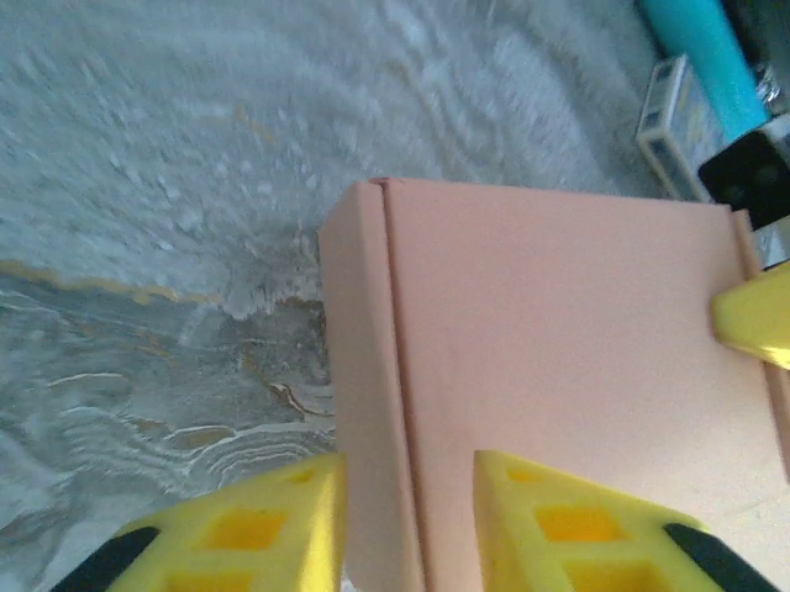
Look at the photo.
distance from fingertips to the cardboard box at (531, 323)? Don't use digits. Five centimetres
